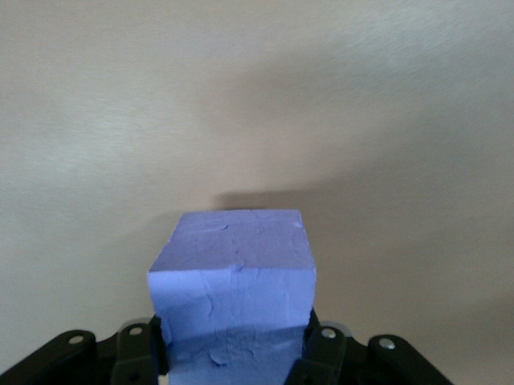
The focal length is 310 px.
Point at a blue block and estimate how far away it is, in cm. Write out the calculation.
Pixel: (233, 276)
Endpoints: (151, 297), (313, 297)
Size in pixels = 313 − 151 = 162 px
Real size ≈ 5.8 cm
Depth = focal length × real size ÷ size in pixels = 310 × 5.8 ÷ 162 = 11.1 cm
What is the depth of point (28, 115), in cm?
17.9
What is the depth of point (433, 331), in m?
0.23
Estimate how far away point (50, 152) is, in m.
0.18
